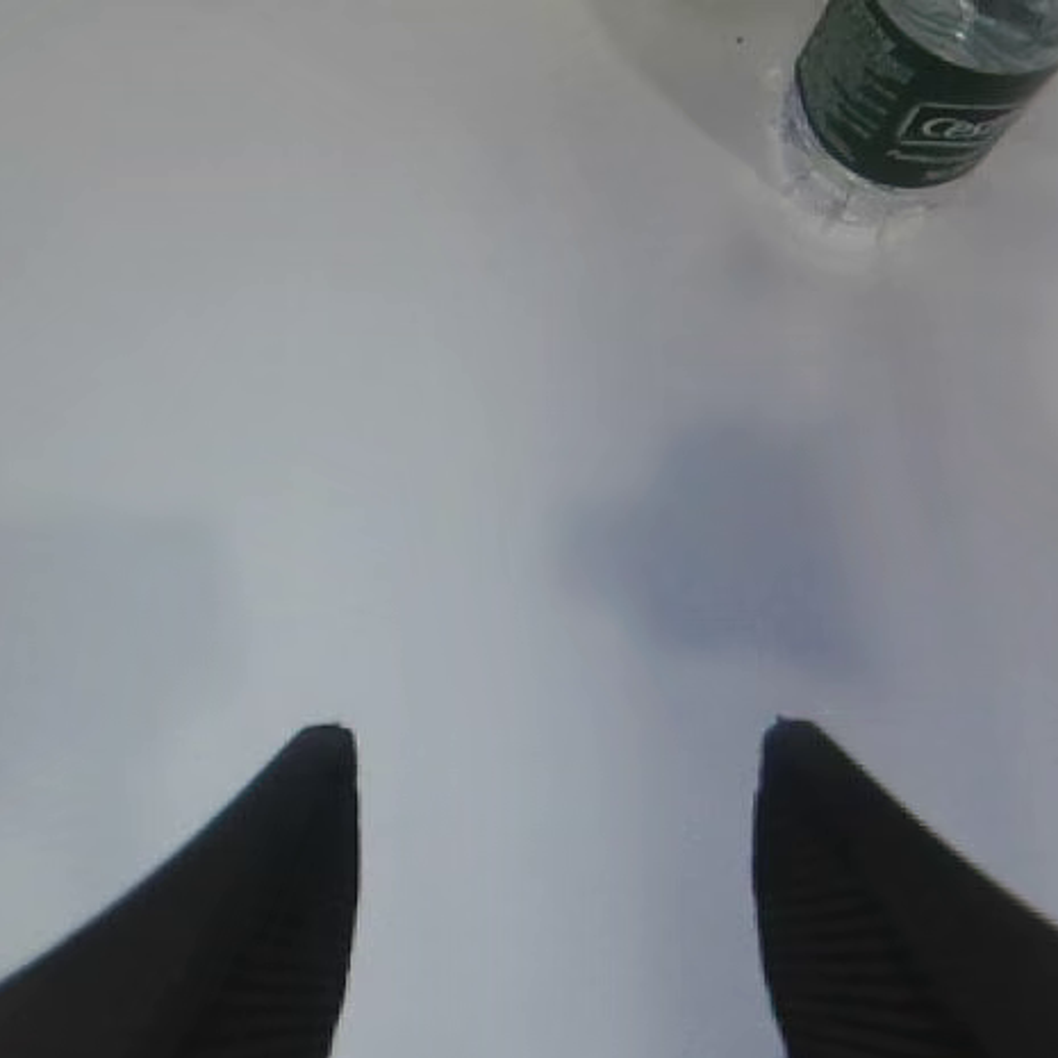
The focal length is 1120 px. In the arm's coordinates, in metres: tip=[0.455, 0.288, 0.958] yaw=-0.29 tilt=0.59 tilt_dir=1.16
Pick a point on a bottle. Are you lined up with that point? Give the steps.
Bottle: at (908, 89)
Spot straight below the gripper: (494, 777)
Gap right in the picture ~ 0.095 m
Gap up in the picture ~ 0.164 m
Picture right, in the arm's axes = (cos(yaw), sin(yaw)) = (cos(-0.29), sin(-0.29)) = (0.958, -0.286)
Picture up, in the arm's axes = (-sin(yaw), cos(yaw)) = (0.286, 0.958)
Move = gap right * picture right + gap up * picture up = 0.095 * (0.958, -0.286) + 0.164 * (0.286, 0.958) = (0.138, 0.130) m
Goal = tip + move = (0.455, 0.288) + (0.138, 0.130) = (0.593, 0.418) m
Length of the move = sqrt(0.138**2 + 0.130**2) = 0.190 m
Lined up (within 0.02 m)? 0.190 >= 0.02, so no
